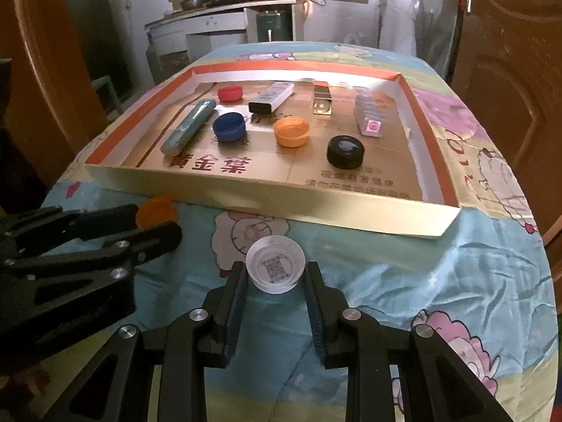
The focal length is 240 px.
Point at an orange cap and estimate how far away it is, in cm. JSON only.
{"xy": [291, 131], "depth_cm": 19.5}
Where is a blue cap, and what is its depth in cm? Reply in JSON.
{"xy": [228, 128], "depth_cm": 20.7}
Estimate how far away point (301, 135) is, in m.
0.19
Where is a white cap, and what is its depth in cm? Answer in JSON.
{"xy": [276, 260], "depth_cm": 12.7}
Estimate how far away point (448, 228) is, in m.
0.13
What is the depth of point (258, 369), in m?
0.10
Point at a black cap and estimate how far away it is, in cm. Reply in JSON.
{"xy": [345, 150], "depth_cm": 17.4}
